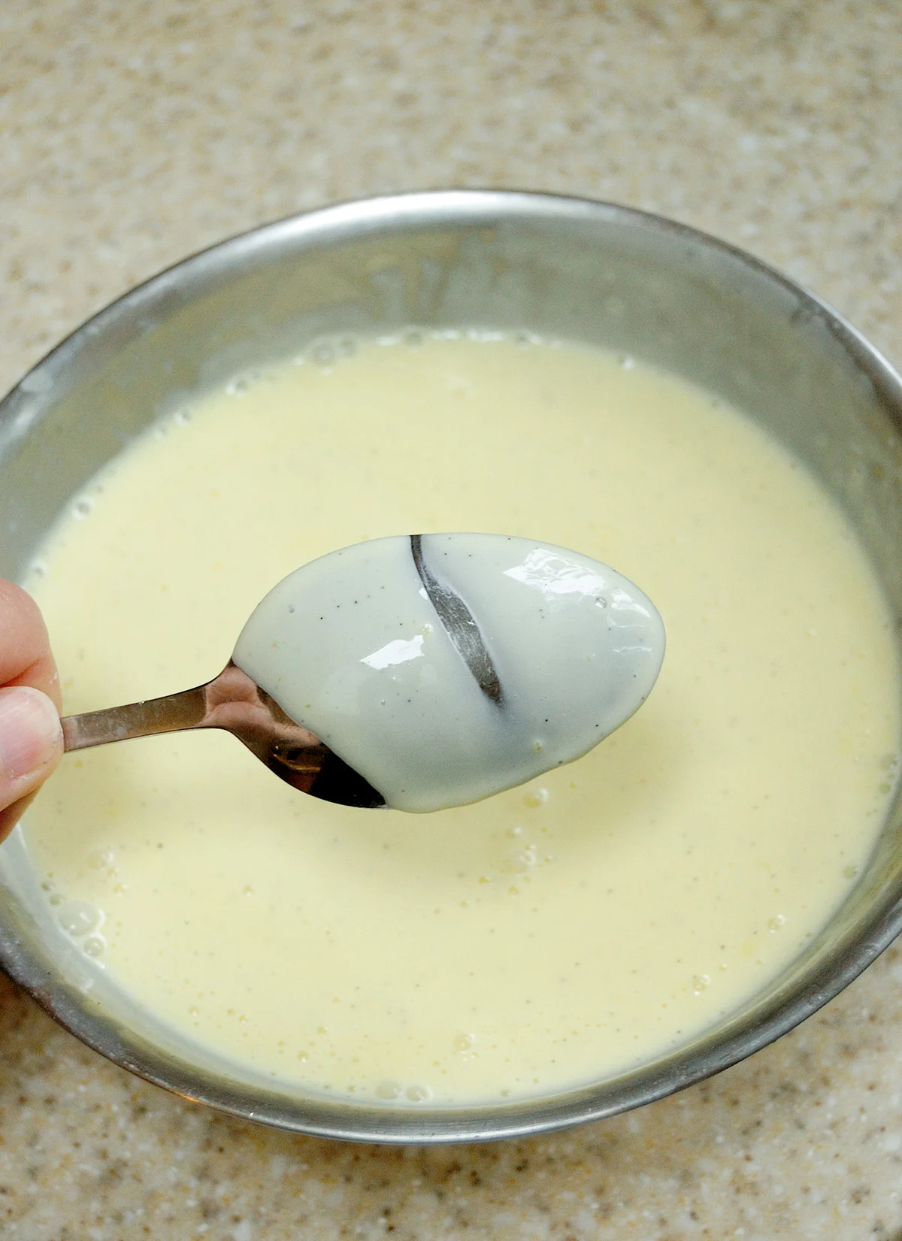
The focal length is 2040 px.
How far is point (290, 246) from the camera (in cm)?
37.9
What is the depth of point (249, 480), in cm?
38.8
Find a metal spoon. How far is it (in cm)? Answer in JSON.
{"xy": [267, 714], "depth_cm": 32.1}
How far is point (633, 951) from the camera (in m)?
0.340
